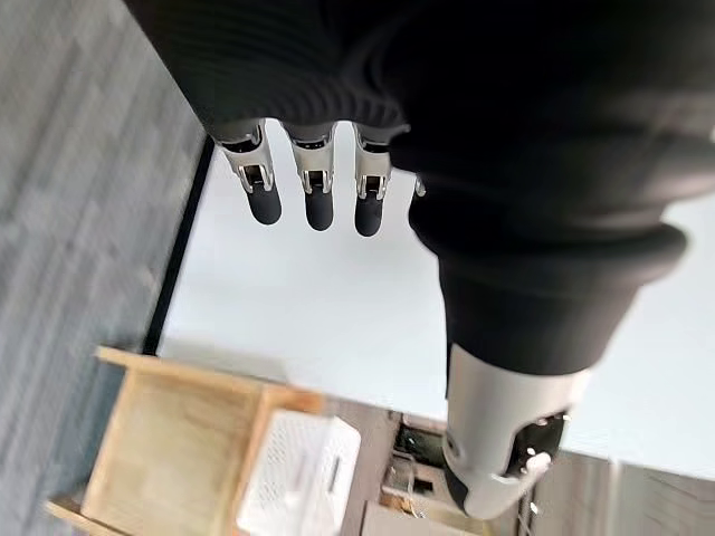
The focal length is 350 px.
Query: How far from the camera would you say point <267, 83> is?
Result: 7.3 centimeters
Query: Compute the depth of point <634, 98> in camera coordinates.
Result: 4.5 centimeters
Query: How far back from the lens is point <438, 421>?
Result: 55.1 centimeters
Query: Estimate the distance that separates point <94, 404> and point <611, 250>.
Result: 74.6 centimeters
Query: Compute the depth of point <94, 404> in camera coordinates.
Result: 58.2 centimeters
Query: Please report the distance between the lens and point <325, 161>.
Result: 13.9 centimeters
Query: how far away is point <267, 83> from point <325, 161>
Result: 6.7 centimeters
